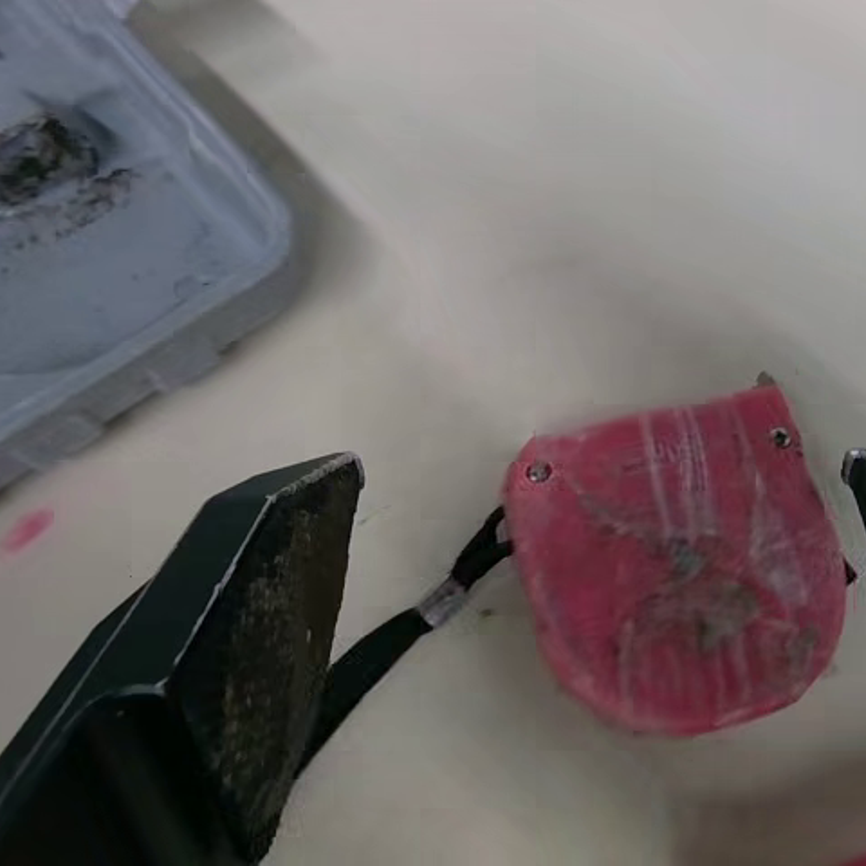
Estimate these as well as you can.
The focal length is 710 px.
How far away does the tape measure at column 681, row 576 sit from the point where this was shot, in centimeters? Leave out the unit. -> 11.8
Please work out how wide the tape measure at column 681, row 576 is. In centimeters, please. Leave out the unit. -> 5.3
